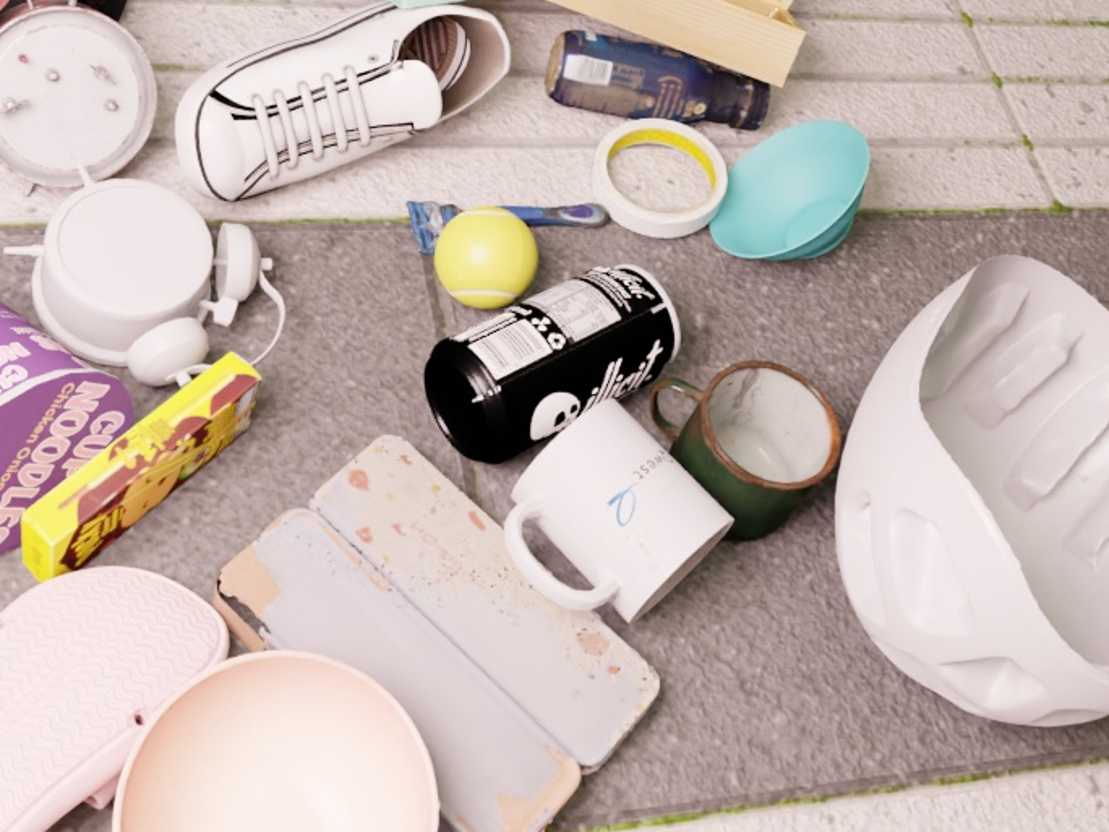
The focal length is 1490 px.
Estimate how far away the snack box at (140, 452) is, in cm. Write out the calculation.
Edge pixels: (23, 562), (259, 374)
Physical size across the line of sight ≈ 16.4 cm
Apparent size = sqrt((259 - 23)^2 + (562 - 374)^2) = 302 px
Depth = focal length * physical size / apparent size = 1490 * 16.4 / 302 = 80.9 cm
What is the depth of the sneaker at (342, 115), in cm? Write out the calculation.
Edge pixels: (178, 155), (504, 29)
Physical size across the line of sight ≈ 22.5 cm
Apparent size = sqrt((504 - 178)^2 + (155 - 29)^2) = 350 px
Depth = focal length * physical size / apparent size = 1490 * 22.5 / 350 = 95.8 cm
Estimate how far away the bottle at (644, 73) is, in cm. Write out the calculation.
Edge pixels: (548, 63), (768, 106)
Physical size across the line of sight ≈ 16.2 cm
Apparent size = sqrt((768 - 548)^2 + (106 - 63)^2) = 224 px
Depth = focal length * physical size / apparent size = 1490 * 16.2 / 224 = 107.8 cm
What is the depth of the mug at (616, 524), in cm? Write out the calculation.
Edge pixels: (537, 454), (671, 591)
Physical size across the line of sight ≈ 10.8 cm
Apparent size = sqrt((671 - 537)^2 + (591 - 454)^2) = 192 px
Depth = focal length * physical size / apparent size = 1490 * 10.8 / 192 = 83.8 cm
